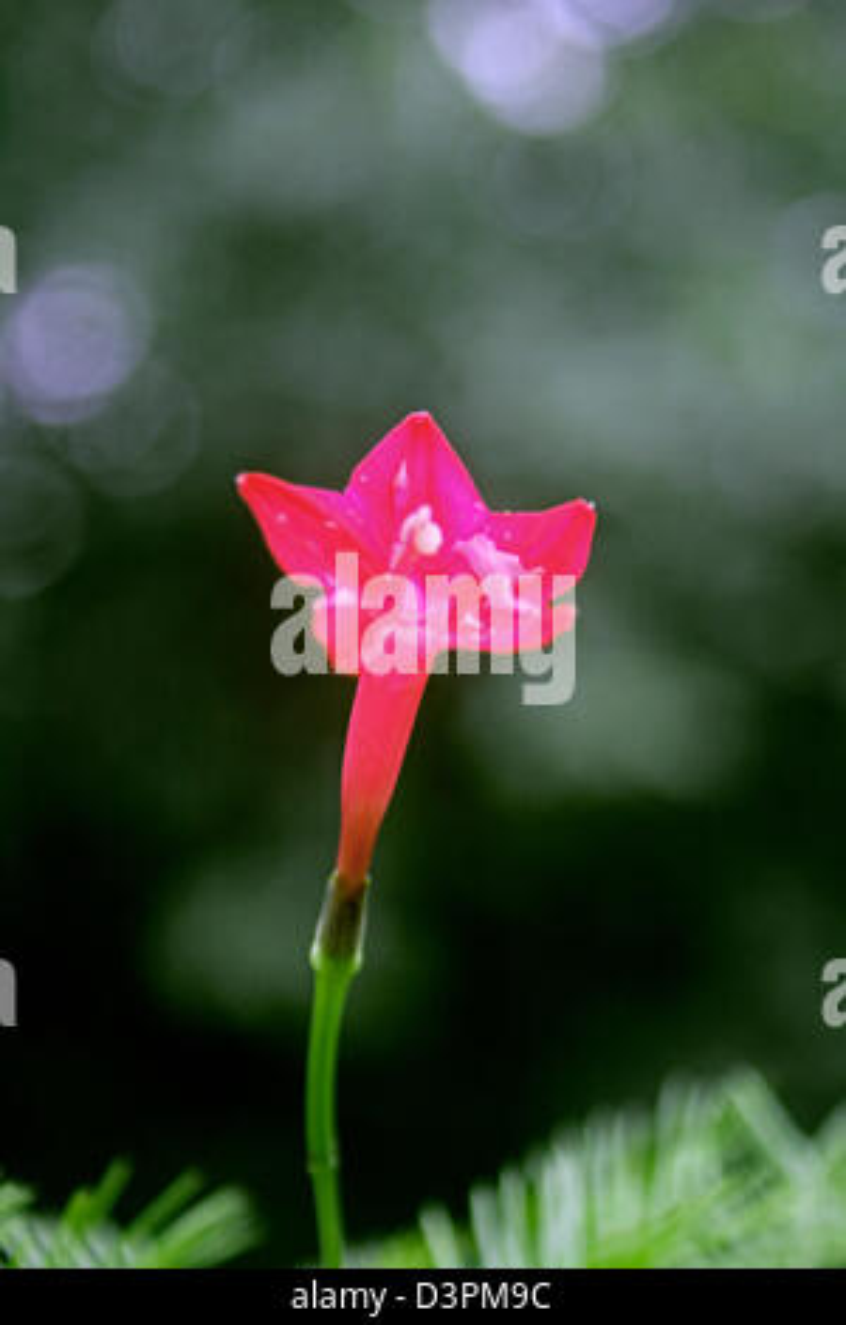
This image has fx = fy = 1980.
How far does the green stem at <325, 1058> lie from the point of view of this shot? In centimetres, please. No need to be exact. 11 cm
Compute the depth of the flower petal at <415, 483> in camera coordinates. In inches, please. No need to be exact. 4 in
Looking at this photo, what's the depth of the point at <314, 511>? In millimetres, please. 103 mm
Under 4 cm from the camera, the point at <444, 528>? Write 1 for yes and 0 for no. 0
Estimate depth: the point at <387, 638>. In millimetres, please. 101 mm
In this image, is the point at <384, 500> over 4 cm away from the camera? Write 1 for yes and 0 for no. 1
